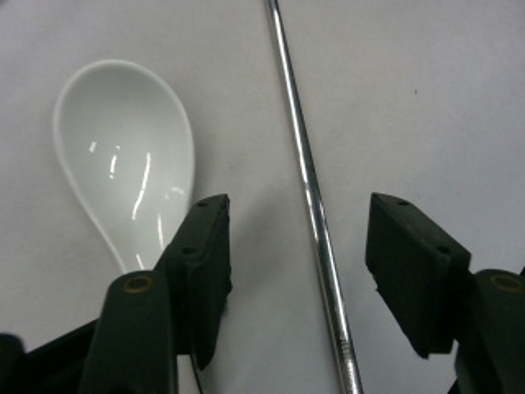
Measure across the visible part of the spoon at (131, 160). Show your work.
True size ≈ 4.3 cm
Endpoints: (73, 190), (189, 132)
Size in the image = sqrt((189 - 73)^2 + (190 - 132)^2) = 130 px
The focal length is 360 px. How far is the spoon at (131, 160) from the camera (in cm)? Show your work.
Distance = focal length * true size / size in the image = 360 * 4.3 / 130 = 11.9 cm
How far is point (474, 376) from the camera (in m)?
0.07
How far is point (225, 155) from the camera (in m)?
0.14
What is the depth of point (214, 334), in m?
0.08
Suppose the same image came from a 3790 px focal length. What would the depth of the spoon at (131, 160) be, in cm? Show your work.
Distance = focal length * true size / size in the image = 3790 * 4.3 / 130 = 125.4 cm
